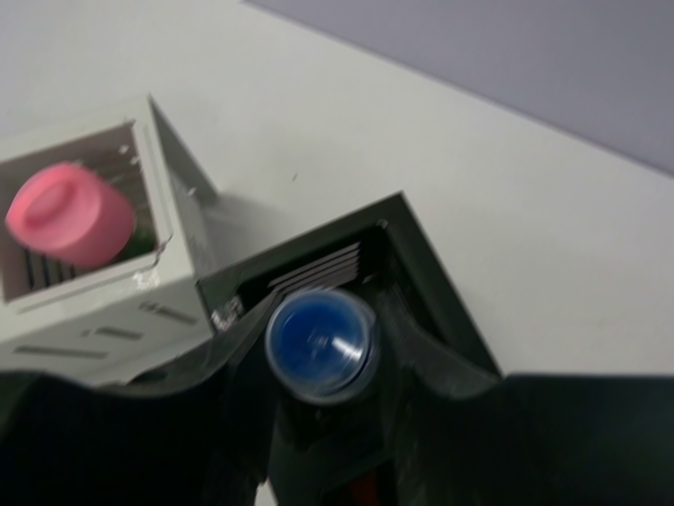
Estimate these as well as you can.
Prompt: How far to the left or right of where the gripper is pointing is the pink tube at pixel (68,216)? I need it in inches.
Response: left by 4.5 inches

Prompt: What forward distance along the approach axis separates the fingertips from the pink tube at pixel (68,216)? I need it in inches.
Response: around 1.7 inches

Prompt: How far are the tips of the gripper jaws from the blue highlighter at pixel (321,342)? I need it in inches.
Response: around 1.4 inches

